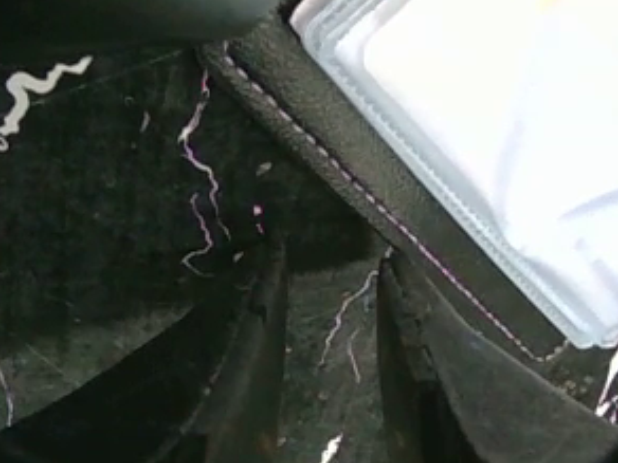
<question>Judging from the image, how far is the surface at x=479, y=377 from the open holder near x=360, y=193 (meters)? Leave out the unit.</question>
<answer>0.056</answer>
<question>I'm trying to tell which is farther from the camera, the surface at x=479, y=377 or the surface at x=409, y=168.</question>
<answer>surface at x=409, y=168</answer>
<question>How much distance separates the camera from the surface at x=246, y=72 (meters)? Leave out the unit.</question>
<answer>0.127</answer>
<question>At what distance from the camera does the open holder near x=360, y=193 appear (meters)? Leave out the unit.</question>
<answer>0.143</answer>
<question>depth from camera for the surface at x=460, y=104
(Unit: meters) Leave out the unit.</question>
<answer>0.131</answer>
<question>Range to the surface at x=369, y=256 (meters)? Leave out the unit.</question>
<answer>0.157</answer>
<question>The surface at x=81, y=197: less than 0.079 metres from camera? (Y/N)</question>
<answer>N</answer>
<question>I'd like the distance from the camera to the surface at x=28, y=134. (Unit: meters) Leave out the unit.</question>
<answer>0.124</answer>
